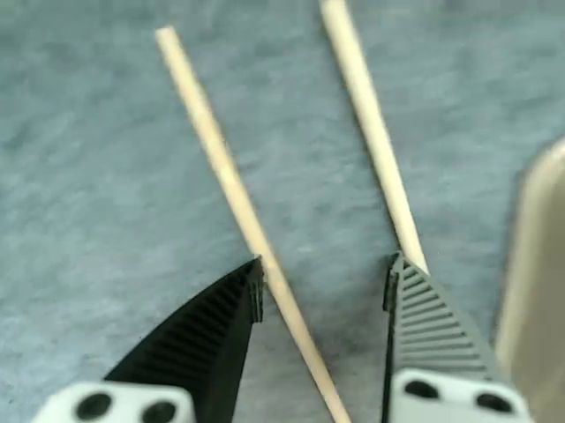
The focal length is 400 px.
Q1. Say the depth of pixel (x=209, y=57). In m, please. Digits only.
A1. 0.096

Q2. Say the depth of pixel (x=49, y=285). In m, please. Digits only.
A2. 0.131

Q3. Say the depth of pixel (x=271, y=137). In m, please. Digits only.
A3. 0.105

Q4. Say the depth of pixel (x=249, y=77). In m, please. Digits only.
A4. 0.098

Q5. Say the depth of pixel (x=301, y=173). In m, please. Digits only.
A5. 0.109

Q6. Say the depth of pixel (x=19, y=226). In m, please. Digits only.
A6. 0.120

